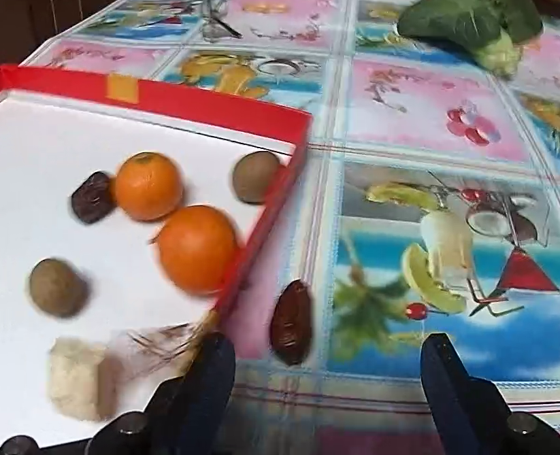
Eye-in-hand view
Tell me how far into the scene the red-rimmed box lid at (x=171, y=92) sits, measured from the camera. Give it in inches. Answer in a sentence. Looking through the camera, the red-rimmed box lid at (x=171, y=92) is about 8.8 inches away.
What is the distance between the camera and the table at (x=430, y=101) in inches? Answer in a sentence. Seen from the camera, the table at (x=430, y=101) lies at a depth of 10.9 inches.
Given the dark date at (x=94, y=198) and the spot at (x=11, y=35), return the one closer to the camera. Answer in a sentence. Comparing how far the dark date at (x=94, y=198) and the spot at (x=11, y=35) are from the camera, the nearer is the dark date at (x=94, y=198).
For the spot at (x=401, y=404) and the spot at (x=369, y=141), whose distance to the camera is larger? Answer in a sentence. In terms of distance to the camera, between the spot at (x=401, y=404) and the spot at (x=369, y=141) the larger belongs to the spot at (x=369, y=141).
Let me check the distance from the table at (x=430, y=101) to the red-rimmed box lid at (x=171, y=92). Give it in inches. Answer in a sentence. The actual distance between the table at (x=430, y=101) and the red-rimmed box lid at (x=171, y=92) is close to 7.0 inches.
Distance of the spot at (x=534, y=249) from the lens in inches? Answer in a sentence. The depth at the spot at (x=534, y=249) is 7.0 inches.
